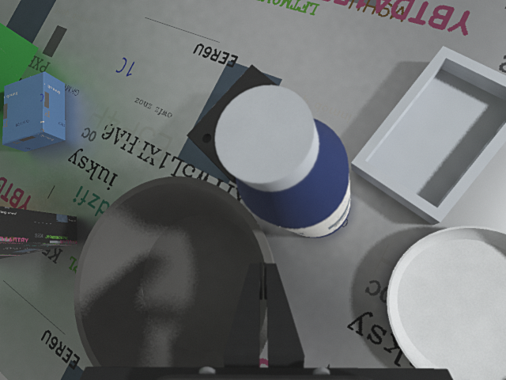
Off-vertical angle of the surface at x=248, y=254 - 90 deg
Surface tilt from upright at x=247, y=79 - 90 deg
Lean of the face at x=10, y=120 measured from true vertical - 90 deg
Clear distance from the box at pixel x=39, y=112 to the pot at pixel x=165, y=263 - 13 centimeters
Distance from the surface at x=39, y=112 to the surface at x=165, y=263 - 18 centimeters
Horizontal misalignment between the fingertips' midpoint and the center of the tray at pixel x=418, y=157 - 12 centimeters
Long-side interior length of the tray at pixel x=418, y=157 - 8 centimeters
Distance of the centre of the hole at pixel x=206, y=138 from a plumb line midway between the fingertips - 9 centimeters
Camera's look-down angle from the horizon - 70 deg
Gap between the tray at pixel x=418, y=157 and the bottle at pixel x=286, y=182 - 1 centimeter
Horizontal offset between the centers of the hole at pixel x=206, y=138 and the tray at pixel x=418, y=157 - 14 centimeters
